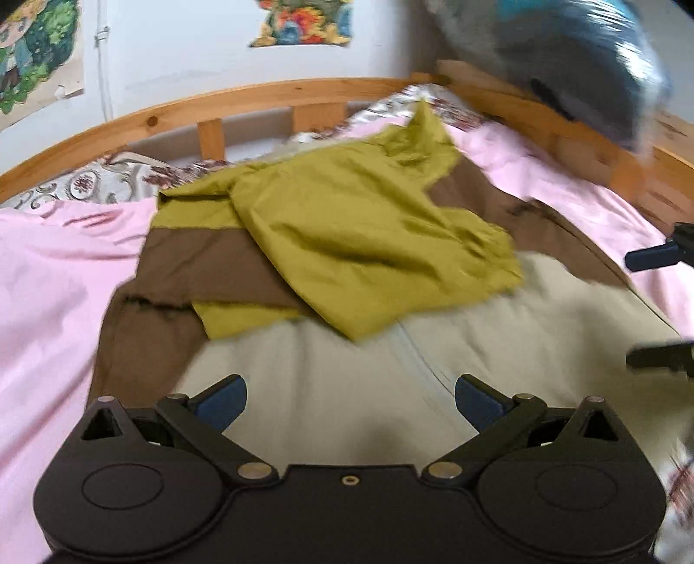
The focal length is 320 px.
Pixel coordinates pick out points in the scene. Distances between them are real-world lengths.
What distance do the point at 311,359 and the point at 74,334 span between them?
9.39 inches

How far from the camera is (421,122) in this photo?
428 millimetres

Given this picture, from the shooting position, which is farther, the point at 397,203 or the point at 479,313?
the point at 397,203

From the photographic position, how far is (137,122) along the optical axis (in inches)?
16.07

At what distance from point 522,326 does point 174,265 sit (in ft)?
1.139

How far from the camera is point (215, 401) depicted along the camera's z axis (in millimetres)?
107

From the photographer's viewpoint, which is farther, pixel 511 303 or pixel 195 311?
pixel 511 303

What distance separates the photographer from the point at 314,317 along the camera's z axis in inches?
10.81

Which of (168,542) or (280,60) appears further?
(280,60)

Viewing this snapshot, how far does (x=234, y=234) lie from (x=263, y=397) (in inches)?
7.40

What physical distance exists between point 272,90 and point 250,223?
0.369 meters

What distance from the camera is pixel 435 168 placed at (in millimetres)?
424

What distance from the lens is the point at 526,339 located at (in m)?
0.259

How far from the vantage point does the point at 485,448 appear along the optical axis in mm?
66

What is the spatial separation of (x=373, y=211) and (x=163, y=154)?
44.4 cm

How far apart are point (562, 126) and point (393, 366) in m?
0.530

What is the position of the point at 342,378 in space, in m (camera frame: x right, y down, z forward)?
(-0.006, 0.057, 0.228)

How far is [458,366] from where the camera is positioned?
9.46 inches

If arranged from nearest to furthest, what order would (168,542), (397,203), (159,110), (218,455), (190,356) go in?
(168,542)
(218,455)
(190,356)
(397,203)
(159,110)

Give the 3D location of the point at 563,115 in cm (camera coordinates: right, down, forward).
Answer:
(34.3, -29.6, 37.5)

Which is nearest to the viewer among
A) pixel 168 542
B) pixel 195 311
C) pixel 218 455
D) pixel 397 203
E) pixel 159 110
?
pixel 168 542

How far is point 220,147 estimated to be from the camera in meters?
0.518

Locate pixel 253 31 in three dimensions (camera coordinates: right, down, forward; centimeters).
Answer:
(-19.3, -53.0, 45.2)
